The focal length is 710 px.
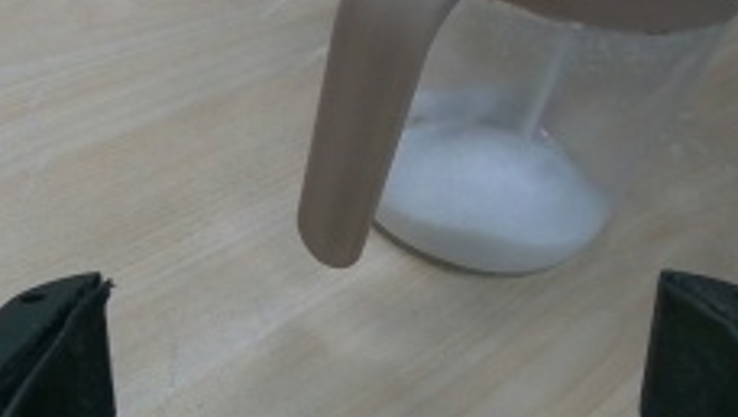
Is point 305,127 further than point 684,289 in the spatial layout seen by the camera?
Yes

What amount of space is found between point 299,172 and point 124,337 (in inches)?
2.84

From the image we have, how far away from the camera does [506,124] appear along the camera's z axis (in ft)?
0.52

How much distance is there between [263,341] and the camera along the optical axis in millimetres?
166

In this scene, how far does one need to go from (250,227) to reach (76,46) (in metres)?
0.10

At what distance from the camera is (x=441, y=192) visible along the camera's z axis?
0.574 feet

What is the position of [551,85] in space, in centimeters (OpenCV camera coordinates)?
(3.8, -2.6, 15.2)

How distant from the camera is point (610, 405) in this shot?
170 millimetres

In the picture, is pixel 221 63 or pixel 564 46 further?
pixel 221 63

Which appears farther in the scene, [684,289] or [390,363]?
[390,363]

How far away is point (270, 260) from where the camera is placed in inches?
7.20

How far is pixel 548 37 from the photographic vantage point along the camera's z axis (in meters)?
0.14

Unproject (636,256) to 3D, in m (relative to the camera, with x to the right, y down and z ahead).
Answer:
(0.076, 0.014, 0.207)

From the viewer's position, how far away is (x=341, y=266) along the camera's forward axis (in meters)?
0.15

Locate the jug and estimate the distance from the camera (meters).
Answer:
[558, 82], 0.152 meters

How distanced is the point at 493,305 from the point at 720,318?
0.10m

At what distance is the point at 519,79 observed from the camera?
152mm

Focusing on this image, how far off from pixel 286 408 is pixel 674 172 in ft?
0.50
